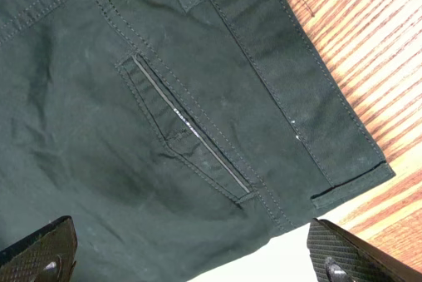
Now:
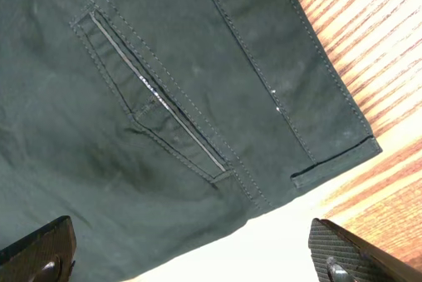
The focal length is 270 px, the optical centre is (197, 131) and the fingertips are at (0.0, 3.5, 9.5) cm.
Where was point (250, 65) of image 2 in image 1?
[272, 99]
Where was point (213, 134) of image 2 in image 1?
[239, 159]
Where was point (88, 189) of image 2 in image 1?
[123, 208]
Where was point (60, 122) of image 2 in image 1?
[101, 148]
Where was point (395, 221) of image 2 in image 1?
[414, 242]
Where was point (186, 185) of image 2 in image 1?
[213, 205]
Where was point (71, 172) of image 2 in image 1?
[109, 193]
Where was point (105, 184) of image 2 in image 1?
[139, 203]
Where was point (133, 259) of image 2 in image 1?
[161, 274]
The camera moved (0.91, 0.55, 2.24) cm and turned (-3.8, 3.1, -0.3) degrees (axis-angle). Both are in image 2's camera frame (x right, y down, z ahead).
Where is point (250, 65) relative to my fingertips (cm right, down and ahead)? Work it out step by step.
Match in image 1: (272, 99)
Lens distortion: small
Corrected for the turn = (272, 99) rotated by (3.8, -3.1, 0.3) degrees = (257, 82)
Parallax in y = 82 - 65 = 17 px
Pixels from centre = 82 - 131 = -49 px
Depth = (focal length * move down - pixels from centre * move ahead) / parallax = (270 * 0.55 - (-49) * 2.24) / 17 = (148.5 - (-109.76)) / 17 = 258.26 / 17 = 15.2 cm
Right of the camera = (x - centre x) * depth / focal length = (250 - 197) * 15.2 / 270 = 3.0 cm
Down from the camera = (y - centre y) * depth / focal length = (65 - 131) * 15.2 / 270 = -3.7 cm
From the fingertips = (right, down, depth) - fingertips = (3.0, -3.7, 15.2) - (0.0, 3.5, 9.5) = (3.0, -7.2, 5.7) cm
Between the fingers? no
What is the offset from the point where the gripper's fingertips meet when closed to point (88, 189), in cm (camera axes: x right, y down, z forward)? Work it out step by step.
Match in image 1: (123, 208)
Lens distortion: small
Corrected for the turn = (123, 208) rotated by (3.8, -3.1, 0.3) degrees = (108, 190)
Parallax in x = 108 - 88 = 20 px
Pixels from centre = 108 - 197 = -89 px
Depth = (focal length * move right - pixels from centre * move ahead) / parallax = (270 * 0.91 - (-89) * 2.24) / 20 = (245.7 - (-199.36)) / 20 = 445.06 / 20 = 22.3 cm
Right of the camera = (x - centre x) * depth / focal length = (88 - 197) * 22.3 / 270 = -9.0 cm
Down from the camera = (y - centre y) * depth / focal length = (189 - 131) * 22.3 / 270 = 4.8 cm
From the fingertips = (right, down, depth) - fingertips = (-9.0, 4.8, 22.3) - (0.0, 3.5, 9.5) = (-9.0, 1.3, 12.8) cm
Between the fingers? no
